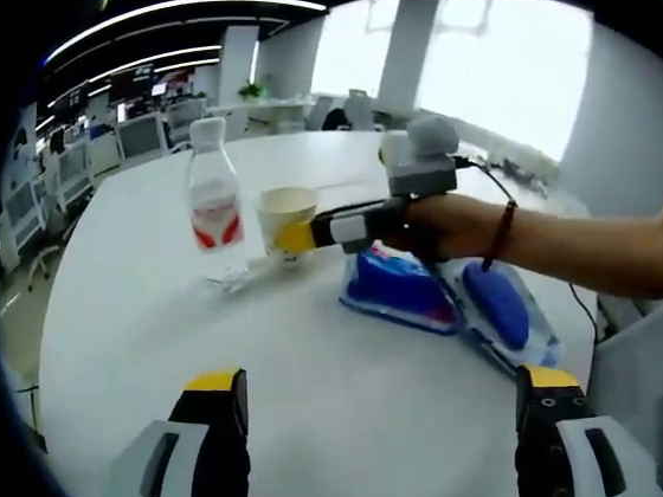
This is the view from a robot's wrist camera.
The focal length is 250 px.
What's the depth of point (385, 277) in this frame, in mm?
around 269 millimeters
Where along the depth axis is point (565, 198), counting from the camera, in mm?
around 944 millimeters
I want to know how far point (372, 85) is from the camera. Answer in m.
around 2.917 meters
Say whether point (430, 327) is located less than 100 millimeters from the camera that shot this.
no
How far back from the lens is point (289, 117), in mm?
around 3117 millimeters
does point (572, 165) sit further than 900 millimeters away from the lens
yes
